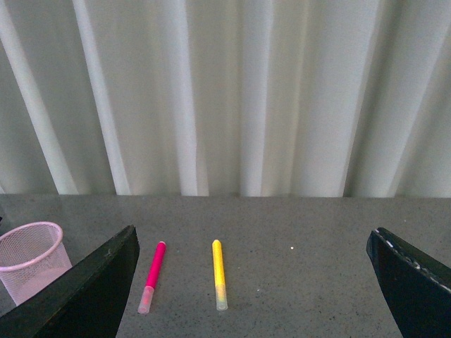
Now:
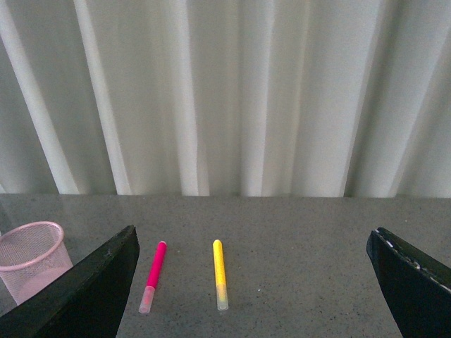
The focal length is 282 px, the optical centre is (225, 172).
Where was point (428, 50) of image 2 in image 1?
[427, 50]
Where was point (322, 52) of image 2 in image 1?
[321, 52]
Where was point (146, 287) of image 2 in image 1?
[146, 287]
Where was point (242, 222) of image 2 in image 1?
[242, 222]
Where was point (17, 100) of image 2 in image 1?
[16, 100]
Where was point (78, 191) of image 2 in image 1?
[77, 192]
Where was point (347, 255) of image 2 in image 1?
[346, 255]
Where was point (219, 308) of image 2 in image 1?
[218, 308]
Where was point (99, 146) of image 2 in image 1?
[98, 147]
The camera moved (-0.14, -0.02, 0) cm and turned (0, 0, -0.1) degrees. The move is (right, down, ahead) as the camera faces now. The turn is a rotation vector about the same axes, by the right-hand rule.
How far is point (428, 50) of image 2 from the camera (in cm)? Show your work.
In image 1: (427, 50)
Lens distortion: small
Corrected for the turn = (427, 50) rotated by (0, 0, 0.1) degrees = (427, 50)
Shift in x = 427 - 428 = -1 px, too small to triangulate
Estimated depth ~ 47.7 cm
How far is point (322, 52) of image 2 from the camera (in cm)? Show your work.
In image 1: (321, 52)
Lens distortion: small
Corrected for the turn = (321, 52) rotated by (0, 0, 0.1) degrees = (321, 52)
Shift in x = 321 - 322 = -1 px, too small to triangulate
Estimated depth ~ 50.9 cm
